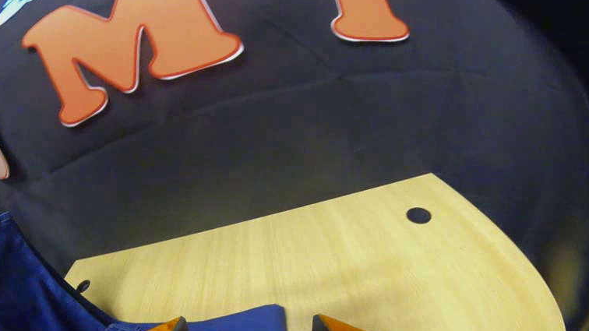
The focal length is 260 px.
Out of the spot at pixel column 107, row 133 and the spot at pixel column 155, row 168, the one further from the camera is the spot at pixel column 155, row 168.
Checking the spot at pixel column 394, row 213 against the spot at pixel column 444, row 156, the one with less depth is the spot at pixel column 394, row 213.
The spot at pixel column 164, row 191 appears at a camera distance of 18 in.
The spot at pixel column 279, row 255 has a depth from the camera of 17 in.
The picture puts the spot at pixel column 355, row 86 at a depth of 17 in.
